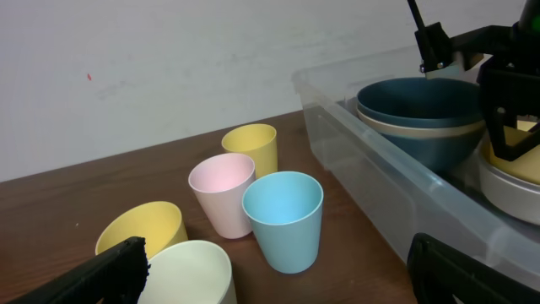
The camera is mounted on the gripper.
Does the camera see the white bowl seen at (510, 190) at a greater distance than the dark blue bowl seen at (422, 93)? No
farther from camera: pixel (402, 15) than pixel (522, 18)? Yes
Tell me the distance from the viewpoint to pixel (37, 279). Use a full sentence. Pixel (37, 279) has a depth from the camera of 31.8 centimetres.
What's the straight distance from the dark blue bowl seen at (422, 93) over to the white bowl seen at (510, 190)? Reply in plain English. Straight-line distance, the dark blue bowl seen at (422, 93) to the white bowl seen at (510, 190): 19.5 centimetres.
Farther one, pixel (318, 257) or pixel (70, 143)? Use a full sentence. For pixel (318, 257) versus pixel (70, 143), the deeper object is pixel (70, 143).
